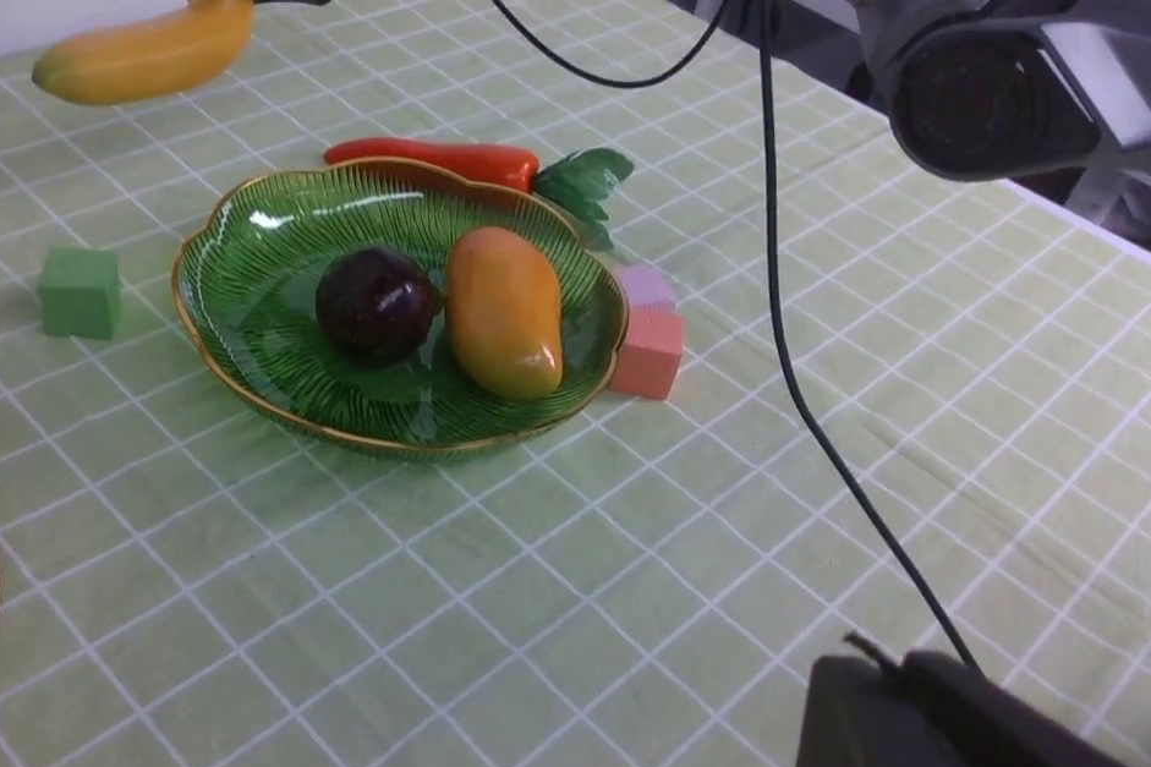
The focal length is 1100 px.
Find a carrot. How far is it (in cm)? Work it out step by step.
Pixel: (492, 163)
Edge pixels: (339, 143), (537, 172)
Apparent size = sqrt((537 - 339)^2 + (172 - 143)^2) = 200 px
Actual size ≈ 12.9 cm
Depth = focal length * actual size / apparent size = 1100 * 12.9 / 200 = 71.0 cm
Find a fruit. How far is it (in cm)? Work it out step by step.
Pixel: (503, 285)
Edge pixels: (445, 316), (559, 312)
Apparent size = sqrt((559 - 445)^2 + (316 - 312)^2) = 114 px
Actual size ≈ 5.9 cm
Depth = focal length * actual size / apparent size = 1100 * 5.9 / 114 = 56.9 cm
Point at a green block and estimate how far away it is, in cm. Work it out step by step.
Pixel: (80, 279)
Edge pixels: (75, 336), (82, 248)
Apparent size = sqrt((82 - 75)^2 + (336 - 248)^2) = 88 px
Actual size ≈ 4.5 cm
Depth = focal length * actual size / apparent size = 1100 * 4.5 / 88 = 56.2 cm
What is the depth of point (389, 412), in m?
0.564
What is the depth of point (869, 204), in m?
0.792
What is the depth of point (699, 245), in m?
0.723
